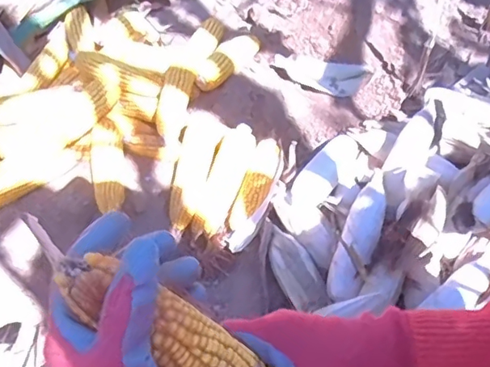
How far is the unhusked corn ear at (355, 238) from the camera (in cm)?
79.0
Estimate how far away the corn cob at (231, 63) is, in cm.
98.9
